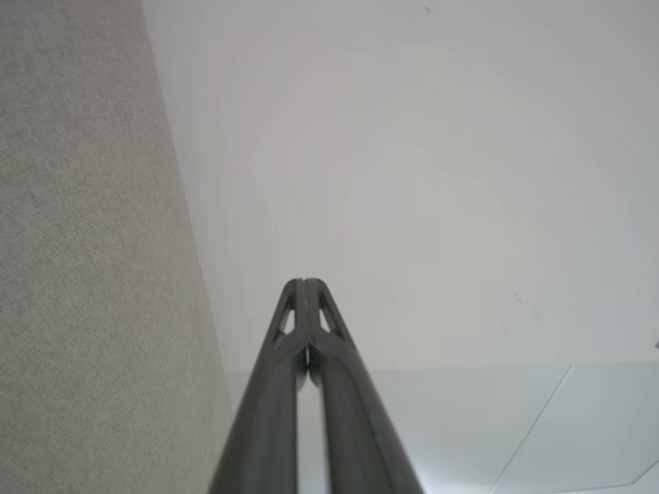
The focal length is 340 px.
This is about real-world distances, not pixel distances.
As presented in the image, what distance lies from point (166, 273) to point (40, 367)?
15.4 cm

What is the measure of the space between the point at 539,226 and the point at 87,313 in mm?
635

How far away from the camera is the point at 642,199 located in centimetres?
54.8

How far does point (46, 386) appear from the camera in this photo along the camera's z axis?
0.174 metres

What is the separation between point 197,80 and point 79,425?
46.2 cm

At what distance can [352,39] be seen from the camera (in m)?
0.458

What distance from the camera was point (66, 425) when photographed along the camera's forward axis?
0.188 m

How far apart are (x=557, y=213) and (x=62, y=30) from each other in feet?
2.156

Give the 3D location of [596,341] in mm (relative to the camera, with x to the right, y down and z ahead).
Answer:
(557, 197, 733)

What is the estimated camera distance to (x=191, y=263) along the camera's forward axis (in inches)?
15.26

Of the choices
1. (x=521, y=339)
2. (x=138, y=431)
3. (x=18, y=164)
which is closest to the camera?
(x=18, y=164)

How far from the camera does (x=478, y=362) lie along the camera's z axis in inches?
30.62

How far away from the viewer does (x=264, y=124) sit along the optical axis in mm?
517

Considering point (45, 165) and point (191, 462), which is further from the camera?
point (191, 462)

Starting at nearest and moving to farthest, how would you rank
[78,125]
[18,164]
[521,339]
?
[18,164]
[78,125]
[521,339]

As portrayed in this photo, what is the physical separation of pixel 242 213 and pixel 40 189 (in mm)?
432

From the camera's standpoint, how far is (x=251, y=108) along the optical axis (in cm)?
50.4

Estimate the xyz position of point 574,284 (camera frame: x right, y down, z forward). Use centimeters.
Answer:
(45.1, 6.8, 64.7)

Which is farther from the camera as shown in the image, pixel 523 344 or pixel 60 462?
pixel 523 344

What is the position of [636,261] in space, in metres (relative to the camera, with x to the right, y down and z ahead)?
(0.542, 0.025, 0.616)

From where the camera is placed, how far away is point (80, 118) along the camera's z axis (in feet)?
0.647

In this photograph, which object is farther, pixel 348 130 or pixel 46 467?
pixel 348 130

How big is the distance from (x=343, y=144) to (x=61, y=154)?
404mm
